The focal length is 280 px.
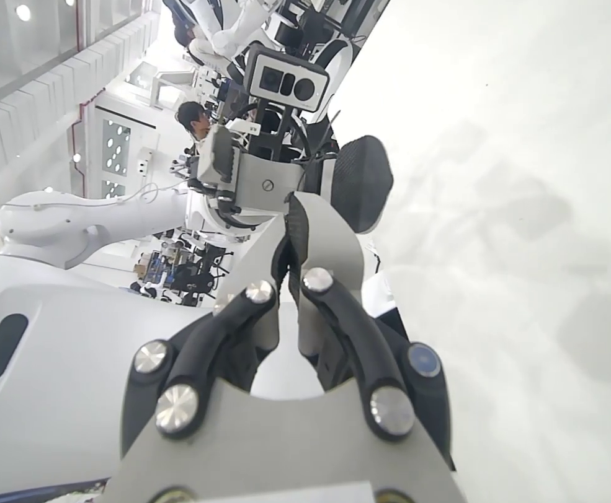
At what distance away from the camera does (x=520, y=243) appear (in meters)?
0.205

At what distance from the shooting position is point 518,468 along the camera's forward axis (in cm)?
19.1

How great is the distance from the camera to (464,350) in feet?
0.768

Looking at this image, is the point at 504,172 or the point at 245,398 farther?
the point at 504,172

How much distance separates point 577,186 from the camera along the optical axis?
0.176 metres

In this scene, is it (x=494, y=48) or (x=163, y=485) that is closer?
(x=163, y=485)

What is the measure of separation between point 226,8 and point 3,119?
3.766m

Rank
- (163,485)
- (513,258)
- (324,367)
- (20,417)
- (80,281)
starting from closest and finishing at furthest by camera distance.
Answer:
(163,485)
(324,367)
(513,258)
(20,417)
(80,281)

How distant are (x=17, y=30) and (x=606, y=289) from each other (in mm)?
5340

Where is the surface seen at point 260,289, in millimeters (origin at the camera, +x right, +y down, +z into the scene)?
(-14, 11, 86)

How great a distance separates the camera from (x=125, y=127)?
4272 mm

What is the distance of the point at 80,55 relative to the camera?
3.628m

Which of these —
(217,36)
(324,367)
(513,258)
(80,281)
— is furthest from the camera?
(217,36)

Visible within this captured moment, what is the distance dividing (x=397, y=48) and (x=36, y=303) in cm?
58.4

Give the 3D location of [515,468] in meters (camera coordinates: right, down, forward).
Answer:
(0.132, 0.133, 0.193)

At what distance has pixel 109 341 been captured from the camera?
1.213 feet

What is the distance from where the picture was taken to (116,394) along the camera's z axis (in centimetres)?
35.1

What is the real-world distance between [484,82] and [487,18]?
7.3cm

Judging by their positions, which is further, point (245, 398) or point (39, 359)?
point (39, 359)

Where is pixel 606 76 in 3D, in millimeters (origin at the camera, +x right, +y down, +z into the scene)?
(198, -115, 164)

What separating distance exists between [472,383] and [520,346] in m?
0.048

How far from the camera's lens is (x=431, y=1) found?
0.319 metres

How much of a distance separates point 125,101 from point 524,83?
548.3 cm
